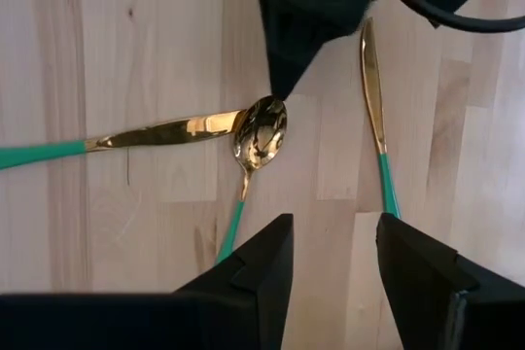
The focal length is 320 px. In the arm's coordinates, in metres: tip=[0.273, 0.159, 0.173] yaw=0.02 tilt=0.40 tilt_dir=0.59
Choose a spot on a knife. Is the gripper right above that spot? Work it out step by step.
Knife: at (164, 131)
Spot straight below the gripper: (251, 166)
Offset right in the image: about -0.069 m
Offset up in the image: about 0.031 m
Image right, in the arm's axes = (cos(yaw), sin(yaw)) = (cos(0.02), sin(0.02)) = (1.000, 0.020)
Image up, in the arm's axes = (-sin(yaw), cos(yaw)) = (-0.020, 1.000)
Move = offset right * image right + offset up * image up = -0.069 * (1.000, 0.020) + 0.031 * (-0.020, 1.000) = (-0.070, 0.030) m
Goal = tip + move = (0.273, 0.159) + (-0.070, 0.030) = (0.203, 0.189) m
Length of the move = sqrt((-0.070)^2 + 0.030^2) = 0.076 m
Lined up (within 0.02 m)? 0.076 >= 0.02, so no
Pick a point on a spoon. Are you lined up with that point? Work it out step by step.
Spoon: at (258, 135)
Spot straight below the gripper: (251, 166)
Offset right in the image: about 0.006 m
Offset up in the image: about 0.028 m
Image right, in the arm's axes = (cos(yaw), sin(yaw)) = (cos(0.02), sin(0.02)) = (1.000, 0.020)
Image up, in the arm's axes = (-sin(yaw), cos(yaw)) = (-0.020, 1.000)
Move = offset right * image right + offset up * image up = 0.006 * (1.000, 0.020) + 0.028 * (-0.020, 1.000) = (0.005, 0.028) m
Goal = tip + move = (0.273, 0.159) + (0.005, 0.028) = (0.278, 0.187) m
Length of the move = sqrt(0.005^2 + 0.028^2) = 0.028 m
Lined up (within 0.02 m)? 0.028 >= 0.02, so no
